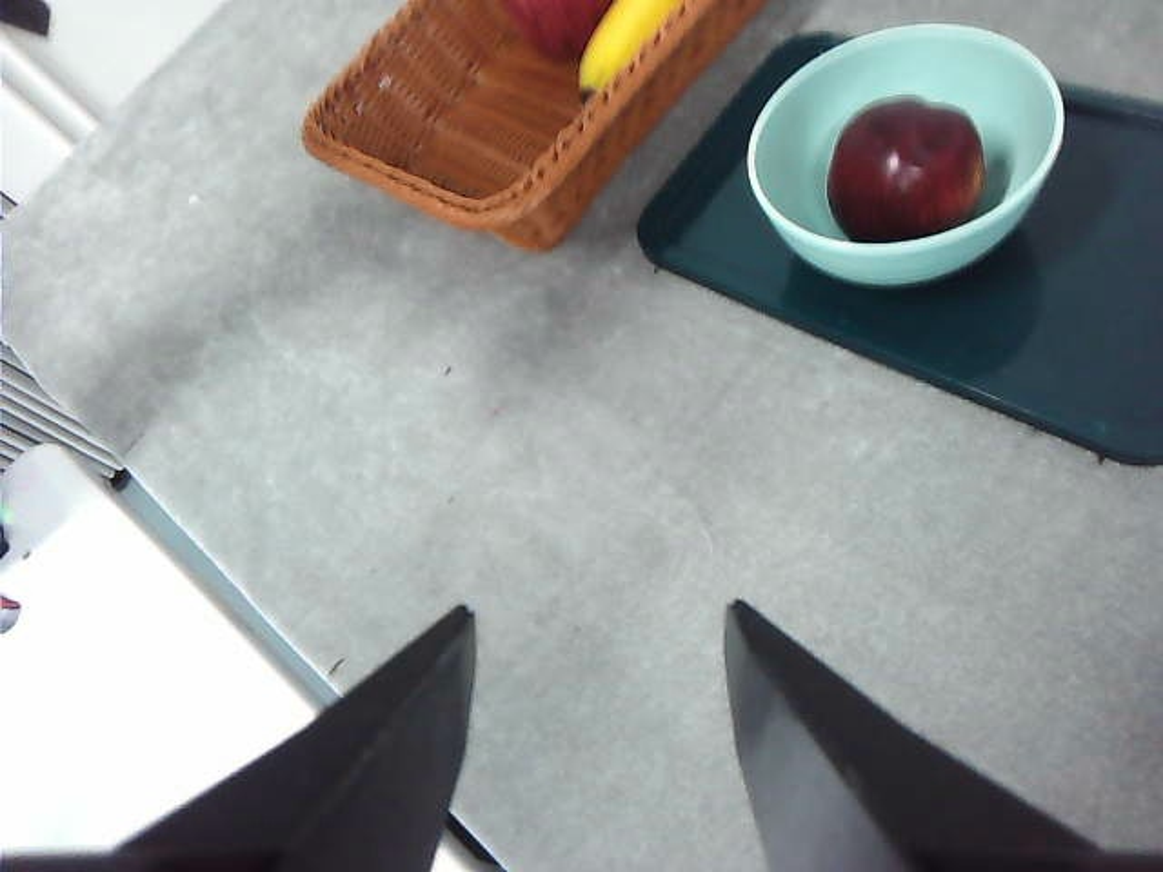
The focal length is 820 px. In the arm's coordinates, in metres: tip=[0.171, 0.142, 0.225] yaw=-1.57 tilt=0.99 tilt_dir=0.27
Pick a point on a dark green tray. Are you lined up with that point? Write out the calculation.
Dark green tray: pixel (1043, 335)
Spot straight below the gripper: (814, 819)
Error right in the picture ≈ 0.115 m
Error up in the picture ≈ 0.172 m
Picture right, in the arm's axes = (cos(yaw), sin(yaw)) = (cos(-1.57), sin(-1.57)) = (0.001, -1.000)
Picture up, in the arm's axes = (-sin(yaw), cos(yaw)) = (1.000, 0.001)
Move = error right × picture right + error up × picture up = 0.115 × (0.001, -1.000) + 0.172 × (1.000, 0.001) = (0.172, -0.115) m
New position = tip + move = (0.171, 0.142) + (0.172, -0.115) = (0.343, 0.027) m
Length of the move = √(0.172² + (-0.115)²) = 0.207 m
Lined up (within 0.02 m)? 0.207 ≥ 0.02, so no
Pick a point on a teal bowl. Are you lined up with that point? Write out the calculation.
Teal bowl: pixel (974, 71)
Spot straight below the gripper: (814, 819)
Error right in the picture ≈ 0.112 m
Error up in the picture ≈ 0.272 m
Picture right, in the arm's axes = (cos(yaw), sin(yaw)) = (cos(-1.57), sin(-1.57)) = (0.001, -1.000)
Picture up, in the arm's axes = (-sin(yaw), cos(yaw)) = (1.000, 0.001)
Move = error right × picture right + error up × picture up = 0.112 × (0.001, -1.000) + 0.272 × (1.000, 0.001) = (0.272, -0.112) m
New position = tip + move = (0.171, 0.142) + (0.272, -0.112) = (0.443, 0.030) m
Length of the move = √(0.272² + (-0.112)²) = 0.294 m
Lined up (within 0.02 m)? 0.294 ≥ 0.02, so no
